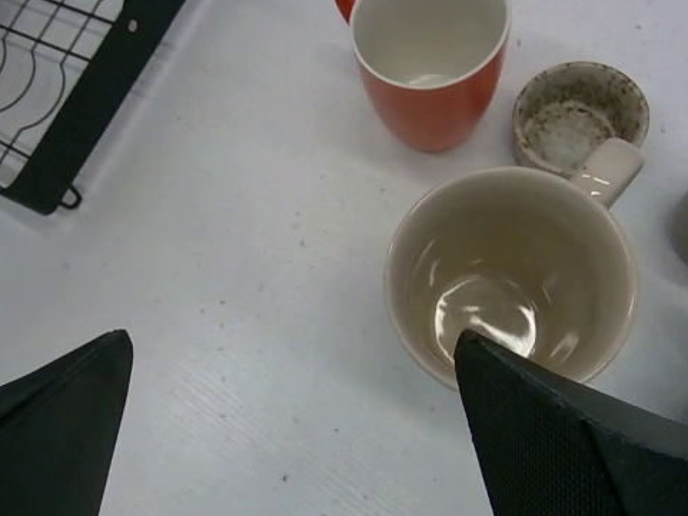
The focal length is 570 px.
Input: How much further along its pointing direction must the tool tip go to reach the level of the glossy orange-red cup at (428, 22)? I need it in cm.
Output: 23.4 centimetres.
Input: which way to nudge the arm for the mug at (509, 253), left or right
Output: Right.
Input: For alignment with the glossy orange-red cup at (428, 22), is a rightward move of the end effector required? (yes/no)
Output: Yes.
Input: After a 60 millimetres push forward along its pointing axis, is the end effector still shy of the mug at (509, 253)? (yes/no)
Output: Yes.
